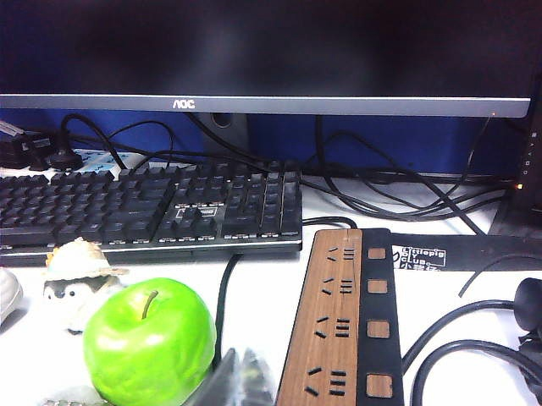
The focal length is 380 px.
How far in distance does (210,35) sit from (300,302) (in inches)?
9.72

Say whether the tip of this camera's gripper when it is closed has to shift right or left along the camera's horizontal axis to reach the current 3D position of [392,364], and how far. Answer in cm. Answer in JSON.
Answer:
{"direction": "right", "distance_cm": 7.7}

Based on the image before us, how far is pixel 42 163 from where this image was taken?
0.526 meters

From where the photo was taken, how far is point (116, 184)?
440 millimetres

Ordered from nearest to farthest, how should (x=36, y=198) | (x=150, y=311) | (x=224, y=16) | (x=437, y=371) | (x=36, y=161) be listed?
(x=150, y=311)
(x=437, y=371)
(x=224, y=16)
(x=36, y=198)
(x=36, y=161)

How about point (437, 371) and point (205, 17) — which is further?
point (205, 17)

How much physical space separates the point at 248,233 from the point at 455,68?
22.8cm

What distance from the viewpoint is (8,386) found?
0.270m

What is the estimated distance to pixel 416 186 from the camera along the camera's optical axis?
487 millimetres

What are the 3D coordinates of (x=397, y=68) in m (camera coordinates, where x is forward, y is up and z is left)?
(0.331, 0.114, -0.104)

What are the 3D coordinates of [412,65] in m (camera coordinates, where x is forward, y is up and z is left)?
(0.328, 0.116, -0.115)

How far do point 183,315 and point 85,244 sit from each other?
0.130m

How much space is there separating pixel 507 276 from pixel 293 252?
0.191 meters

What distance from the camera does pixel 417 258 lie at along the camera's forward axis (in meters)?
0.361

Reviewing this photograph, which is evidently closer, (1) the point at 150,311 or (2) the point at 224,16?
(1) the point at 150,311

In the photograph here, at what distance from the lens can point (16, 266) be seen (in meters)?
0.394

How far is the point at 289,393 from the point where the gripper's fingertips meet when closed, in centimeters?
14.3

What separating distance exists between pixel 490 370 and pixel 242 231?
0.221 metres

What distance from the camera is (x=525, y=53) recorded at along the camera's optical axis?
0.307 meters

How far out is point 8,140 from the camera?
1.663 feet

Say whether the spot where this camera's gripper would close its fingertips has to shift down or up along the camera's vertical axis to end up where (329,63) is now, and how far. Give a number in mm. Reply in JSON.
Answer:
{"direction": "up", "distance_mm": 159}

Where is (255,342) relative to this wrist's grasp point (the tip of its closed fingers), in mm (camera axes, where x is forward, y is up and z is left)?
(200, -70, 7)

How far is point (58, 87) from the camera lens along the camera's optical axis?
41.3cm

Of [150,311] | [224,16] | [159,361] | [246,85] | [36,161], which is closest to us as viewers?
[159,361]

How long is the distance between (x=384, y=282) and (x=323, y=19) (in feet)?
0.723

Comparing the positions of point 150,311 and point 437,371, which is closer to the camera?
point 150,311

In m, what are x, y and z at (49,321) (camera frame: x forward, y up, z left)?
(0.325, -0.101, 0.190)
